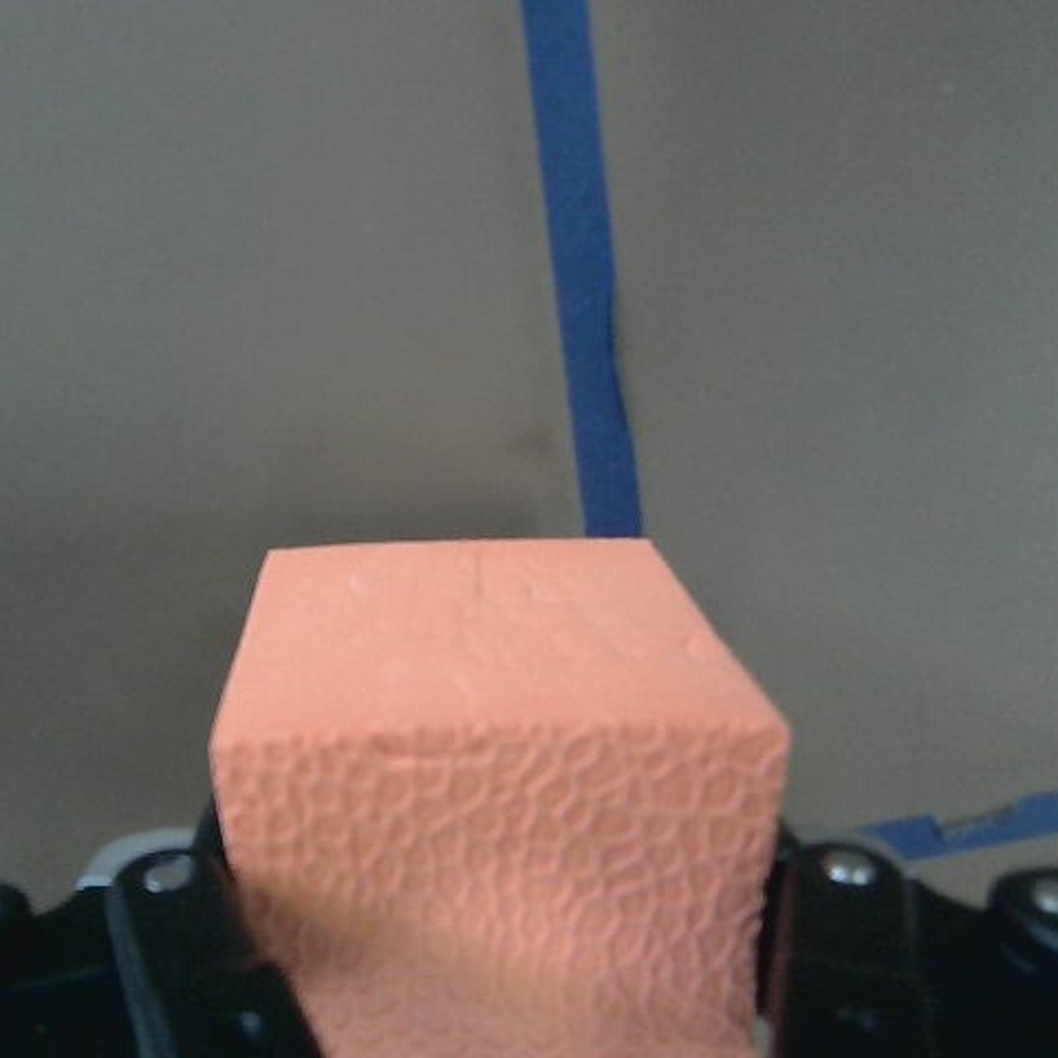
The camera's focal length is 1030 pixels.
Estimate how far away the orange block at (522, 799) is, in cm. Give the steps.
True span ≈ 5.7 cm
Edge pixels: (219, 799), (779, 799)
Apparent span = 779 - 219 = 560 px
Distance = focal length · true span / apparent span = 1030 · 5.7 / 560 = 10.5 cm
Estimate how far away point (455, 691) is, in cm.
11.1
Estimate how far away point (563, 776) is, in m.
0.10
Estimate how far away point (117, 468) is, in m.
0.16
